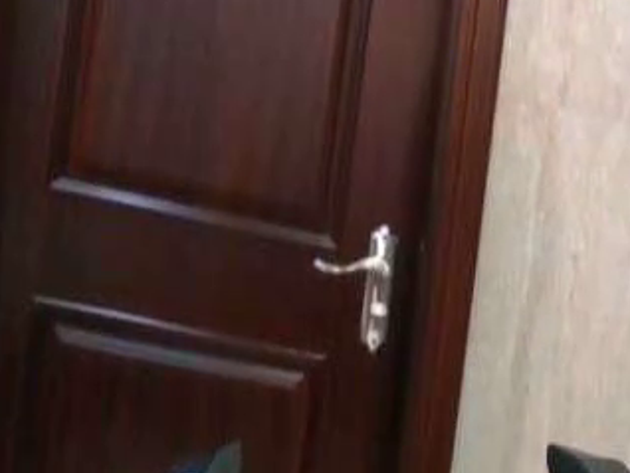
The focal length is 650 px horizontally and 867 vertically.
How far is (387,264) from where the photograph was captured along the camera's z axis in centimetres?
94.4

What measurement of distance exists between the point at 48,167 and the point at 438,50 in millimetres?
584

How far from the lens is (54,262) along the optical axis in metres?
0.958

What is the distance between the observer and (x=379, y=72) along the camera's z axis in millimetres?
974

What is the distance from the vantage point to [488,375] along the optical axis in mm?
862

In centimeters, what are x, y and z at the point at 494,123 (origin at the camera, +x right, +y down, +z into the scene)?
(25.1, -11.8, 87.9)

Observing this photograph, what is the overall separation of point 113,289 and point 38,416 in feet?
0.561

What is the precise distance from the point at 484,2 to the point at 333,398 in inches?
18.64

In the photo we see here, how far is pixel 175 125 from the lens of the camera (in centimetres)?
97.3

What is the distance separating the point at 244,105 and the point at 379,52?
21.2 cm

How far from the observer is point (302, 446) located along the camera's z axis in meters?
0.946

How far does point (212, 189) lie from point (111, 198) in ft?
0.475

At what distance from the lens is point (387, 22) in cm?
97.6

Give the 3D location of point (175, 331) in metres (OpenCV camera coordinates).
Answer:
(-0.200, 0.104, 0.955)

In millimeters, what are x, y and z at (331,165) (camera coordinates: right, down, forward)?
(29, -80, 970)

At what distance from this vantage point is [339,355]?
952 millimetres

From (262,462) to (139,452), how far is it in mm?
177

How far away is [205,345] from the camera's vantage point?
95.4 cm
